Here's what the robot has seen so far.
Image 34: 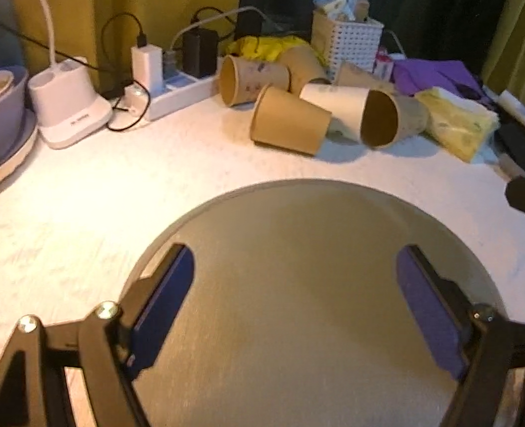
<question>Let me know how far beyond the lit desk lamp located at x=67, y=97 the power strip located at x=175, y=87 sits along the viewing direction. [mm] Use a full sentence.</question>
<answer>From the camera, the power strip located at x=175, y=87 is more distant than the lit desk lamp located at x=67, y=97 by 64 mm.</answer>
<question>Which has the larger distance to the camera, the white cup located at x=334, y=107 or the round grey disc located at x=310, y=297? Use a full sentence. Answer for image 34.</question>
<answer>Of the white cup located at x=334, y=107 and the round grey disc located at x=310, y=297, the more remote from the camera is the white cup.</answer>
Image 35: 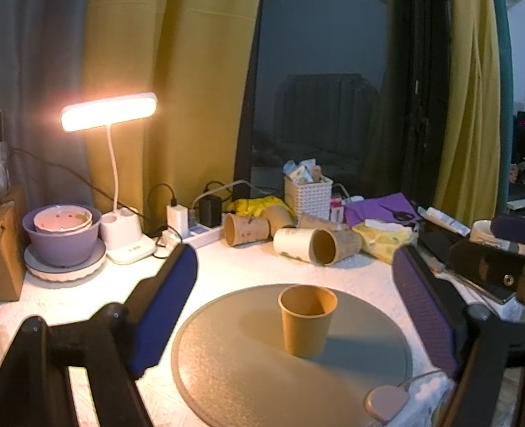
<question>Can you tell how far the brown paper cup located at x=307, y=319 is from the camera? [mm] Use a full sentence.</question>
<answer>The camera depth at the brown paper cup located at x=307, y=319 is 331 mm.</answer>
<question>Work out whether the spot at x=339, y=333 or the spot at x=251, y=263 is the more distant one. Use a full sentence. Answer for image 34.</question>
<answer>Of the spot at x=339, y=333 and the spot at x=251, y=263, the more distant from the viewpoint is the spot at x=251, y=263.</answer>
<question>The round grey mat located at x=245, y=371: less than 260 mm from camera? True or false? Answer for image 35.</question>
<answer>False.</answer>
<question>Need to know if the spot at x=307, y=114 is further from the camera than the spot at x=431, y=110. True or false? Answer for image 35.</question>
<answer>False.</answer>
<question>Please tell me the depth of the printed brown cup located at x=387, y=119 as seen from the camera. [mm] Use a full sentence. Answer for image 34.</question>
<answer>In camera coordinates, the printed brown cup located at x=387, y=119 has a depth of 333 mm.</answer>
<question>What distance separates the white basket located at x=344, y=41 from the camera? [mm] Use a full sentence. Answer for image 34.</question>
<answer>The camera depth at the white basket located at x=344, y=41 is 425 mm.</answer>
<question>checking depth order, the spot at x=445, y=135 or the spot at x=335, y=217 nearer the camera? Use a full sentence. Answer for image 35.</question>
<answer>Measured from the camera, the closer of the spot at x=445, y=135 and the spot at x=335, y=217 is the spot at x=335, y=217.</answer>
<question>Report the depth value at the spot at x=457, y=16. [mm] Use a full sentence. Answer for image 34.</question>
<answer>The photo places the spot at x=457, y=16 at a depth of 727 mm.</answer>
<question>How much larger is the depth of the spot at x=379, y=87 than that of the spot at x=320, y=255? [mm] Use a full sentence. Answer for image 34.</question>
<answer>Taking the spot at x=320, y=255 as the reference, the spot at x=379, y=87 is farther away by 128 mm.</answer>
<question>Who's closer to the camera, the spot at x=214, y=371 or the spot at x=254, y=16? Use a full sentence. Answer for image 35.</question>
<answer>Between the spot at x=214, y=371 and the spot at x=254, y=16, the one that comes first in depth is the spot at x=214, y=371.</answer>
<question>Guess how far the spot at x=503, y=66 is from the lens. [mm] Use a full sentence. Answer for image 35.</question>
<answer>The depth of the spot at x=503, y=66 is 903 mm.</answer>
